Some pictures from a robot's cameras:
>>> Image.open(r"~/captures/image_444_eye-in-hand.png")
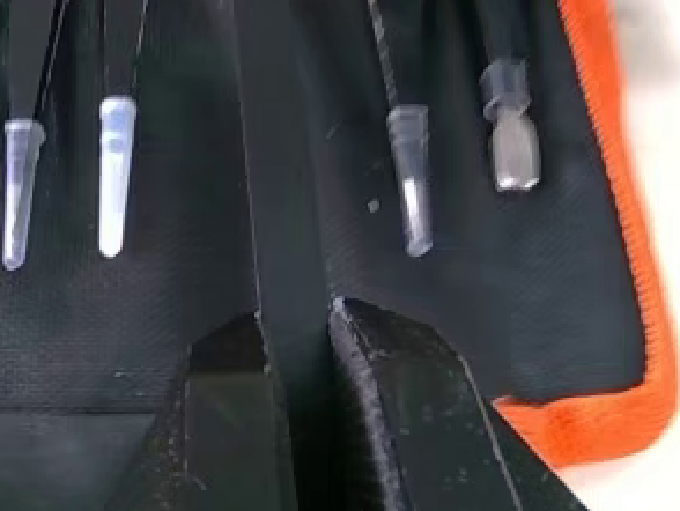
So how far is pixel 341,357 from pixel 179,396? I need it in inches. about 0.8 inches
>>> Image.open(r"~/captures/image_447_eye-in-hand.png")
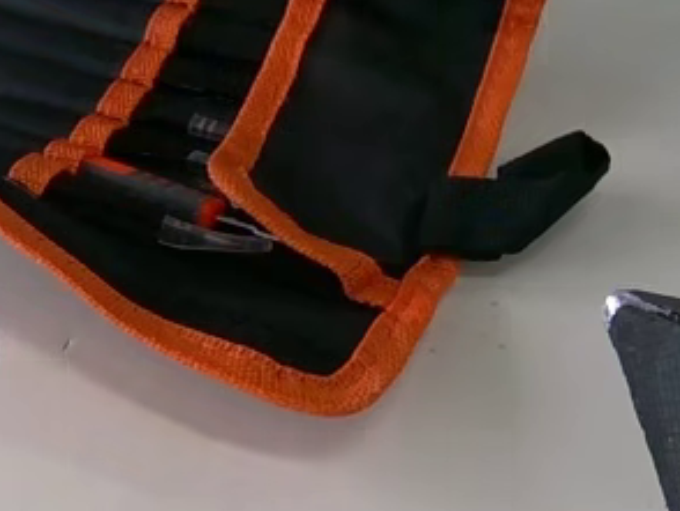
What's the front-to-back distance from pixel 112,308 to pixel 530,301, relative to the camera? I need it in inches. about 1.1 inches
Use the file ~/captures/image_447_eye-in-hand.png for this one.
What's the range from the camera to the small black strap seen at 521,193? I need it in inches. about 8.3 inches
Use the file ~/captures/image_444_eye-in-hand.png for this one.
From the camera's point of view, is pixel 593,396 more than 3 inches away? yep
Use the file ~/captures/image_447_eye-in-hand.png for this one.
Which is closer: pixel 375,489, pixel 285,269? pixel 375,489
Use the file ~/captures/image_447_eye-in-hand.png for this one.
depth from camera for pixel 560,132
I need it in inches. about 9.2 inches
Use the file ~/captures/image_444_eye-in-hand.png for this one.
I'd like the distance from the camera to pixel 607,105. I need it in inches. about 6.3 inches
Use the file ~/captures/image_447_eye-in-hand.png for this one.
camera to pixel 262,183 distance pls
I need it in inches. about 8.3 inches
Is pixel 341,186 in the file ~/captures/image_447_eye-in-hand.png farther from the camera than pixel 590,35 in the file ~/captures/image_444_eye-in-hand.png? yep
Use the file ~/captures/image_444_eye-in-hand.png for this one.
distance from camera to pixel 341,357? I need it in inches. about 3.6 inches
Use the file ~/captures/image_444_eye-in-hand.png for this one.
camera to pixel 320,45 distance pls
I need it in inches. about 6.3 inches
